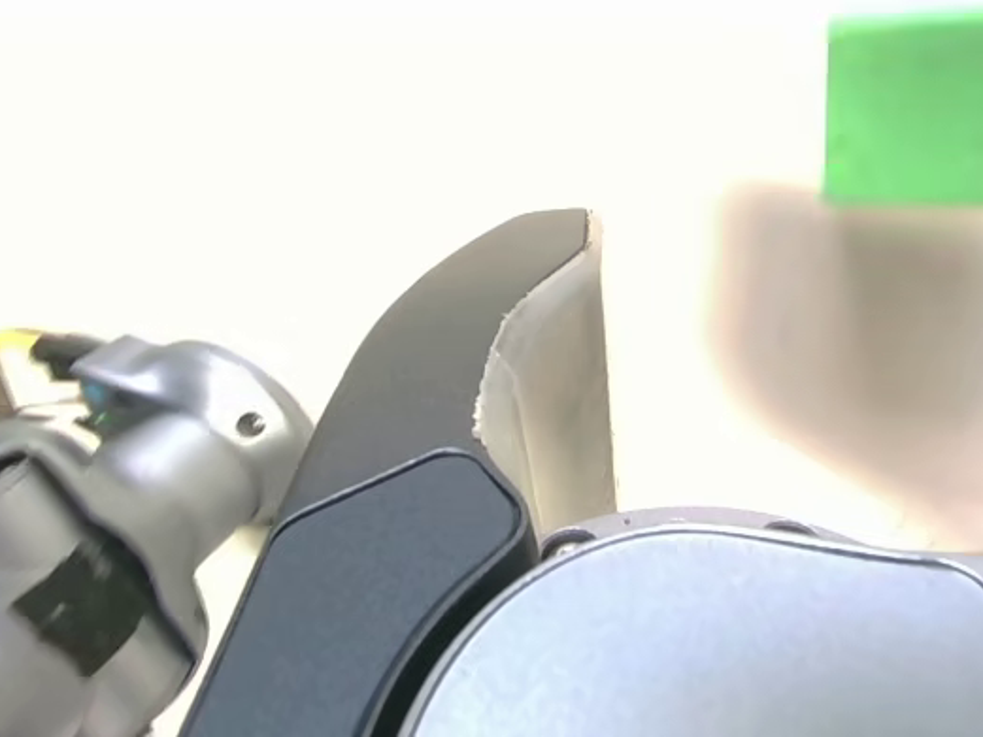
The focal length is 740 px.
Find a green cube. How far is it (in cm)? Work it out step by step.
Location: (934, 106)
Edges: (935, 203), (939, 11)
Size in pixels = √((939 - 935)² + (203 - 11)²) = 192 px
Real size ≈ 3.9 cm
Depth = focal length × real size / size in pixels = 740 × 3.9 / 192 = 15.0 cm
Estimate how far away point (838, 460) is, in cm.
24.3
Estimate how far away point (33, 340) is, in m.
0.36
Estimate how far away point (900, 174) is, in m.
0.15
